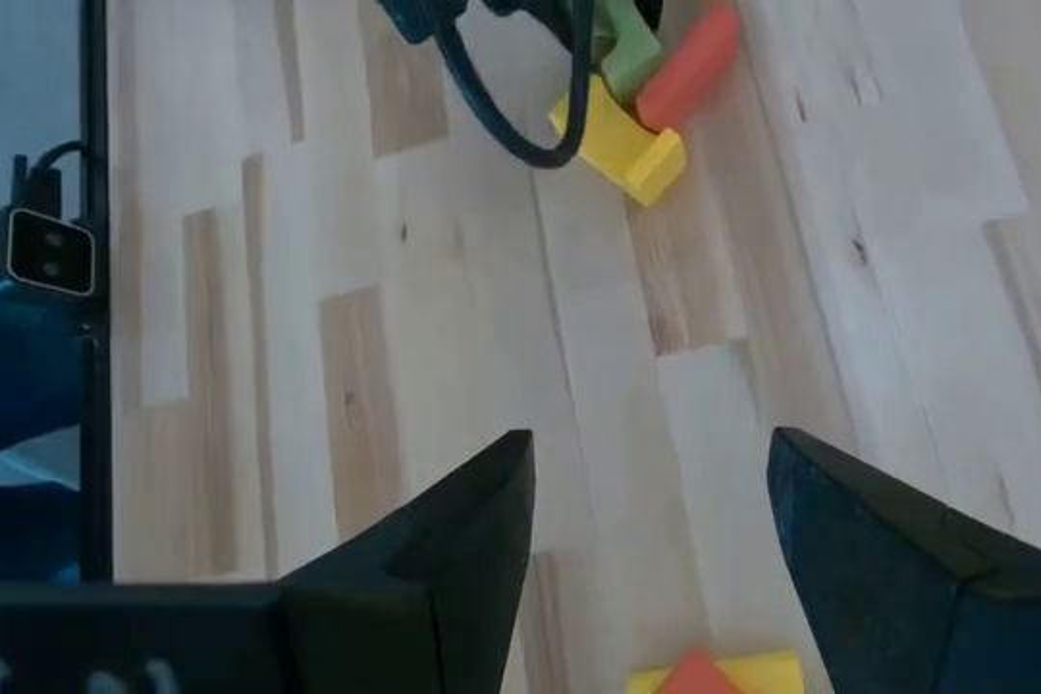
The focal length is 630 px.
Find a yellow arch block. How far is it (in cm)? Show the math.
Location: (639, 157)
Edges: (588, 117), (676, 180)
Size in the image = √((676 − 588)² + (180 − 117)²) = 108 px
Real size ≈ 5.3 cm
Depth = focal length × real size / size in the image = 630 × 5.3 / 108 = 30.9 cm
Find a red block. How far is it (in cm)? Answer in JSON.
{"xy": [691, 74], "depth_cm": 29.1}
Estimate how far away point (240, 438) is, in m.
0.340
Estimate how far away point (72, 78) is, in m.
0.416
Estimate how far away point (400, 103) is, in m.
0.357
